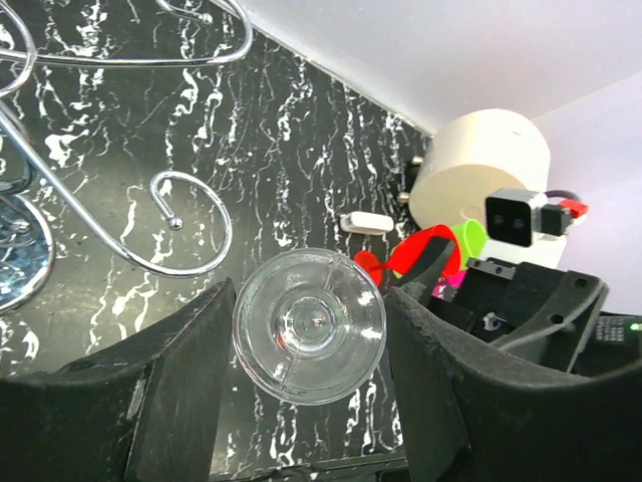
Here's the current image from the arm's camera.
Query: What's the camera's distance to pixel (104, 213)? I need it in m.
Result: That's 0.457 m.
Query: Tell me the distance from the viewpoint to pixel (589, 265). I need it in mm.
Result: 786 mm from the camera.
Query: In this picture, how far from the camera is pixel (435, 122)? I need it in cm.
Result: Maybe 97.8 cm.
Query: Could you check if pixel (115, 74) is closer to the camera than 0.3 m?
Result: No.
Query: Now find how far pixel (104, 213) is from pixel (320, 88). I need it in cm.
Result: It comes to 48.2 cm.
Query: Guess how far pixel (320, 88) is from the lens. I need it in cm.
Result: Depth: 76.5 cm.
